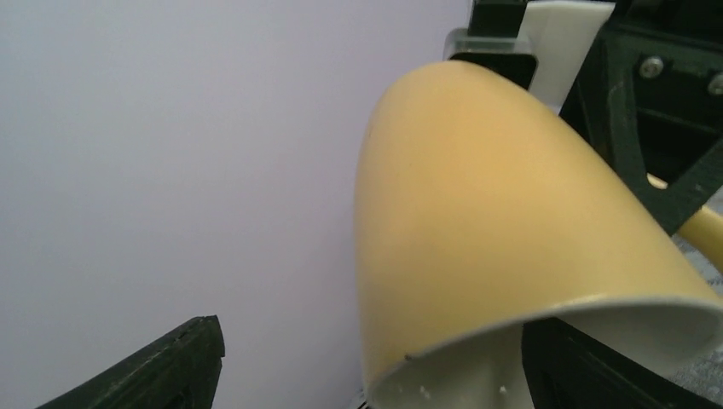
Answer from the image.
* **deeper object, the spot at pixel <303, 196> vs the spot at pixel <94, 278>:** spot at pixel <303, 196>
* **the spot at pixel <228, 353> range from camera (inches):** 17.6
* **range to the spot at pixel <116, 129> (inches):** 14.7
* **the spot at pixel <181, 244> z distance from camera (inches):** 16.2
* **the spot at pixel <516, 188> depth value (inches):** 3.2
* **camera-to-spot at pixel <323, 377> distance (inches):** 20.0
